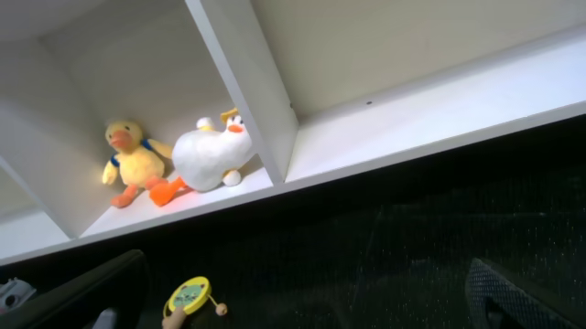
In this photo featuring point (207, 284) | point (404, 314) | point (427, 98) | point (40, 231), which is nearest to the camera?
point (404, 314)

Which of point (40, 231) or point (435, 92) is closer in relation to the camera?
point (435, 92)

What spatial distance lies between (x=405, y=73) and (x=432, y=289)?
0.318 metres

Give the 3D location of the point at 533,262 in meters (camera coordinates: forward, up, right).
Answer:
(0.242, -0.078, 0.197)

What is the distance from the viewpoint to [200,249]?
442 mm

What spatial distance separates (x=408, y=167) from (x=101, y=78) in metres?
0.465

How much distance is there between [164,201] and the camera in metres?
0.393

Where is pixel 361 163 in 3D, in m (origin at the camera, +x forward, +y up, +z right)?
(0.302, 0.004, 0.070)

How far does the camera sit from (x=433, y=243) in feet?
0.964

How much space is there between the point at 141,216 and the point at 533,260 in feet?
1.388

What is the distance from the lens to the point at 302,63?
455mm

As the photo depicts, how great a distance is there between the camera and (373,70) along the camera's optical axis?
0.453 metres

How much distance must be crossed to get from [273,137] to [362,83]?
0.672ft

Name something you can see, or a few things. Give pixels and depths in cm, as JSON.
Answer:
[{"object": "yellow rattle drum", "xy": [191, 297], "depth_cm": 33.8}, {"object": "yellow plush duck", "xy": [128, 164], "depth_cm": 44.9}, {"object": "white plush duck", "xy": [211, 153], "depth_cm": 34.9}]

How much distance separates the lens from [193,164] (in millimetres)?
356

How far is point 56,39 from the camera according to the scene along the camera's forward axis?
42.0 centimetres

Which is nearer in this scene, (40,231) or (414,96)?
(414,96)

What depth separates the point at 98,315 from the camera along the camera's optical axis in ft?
0.219
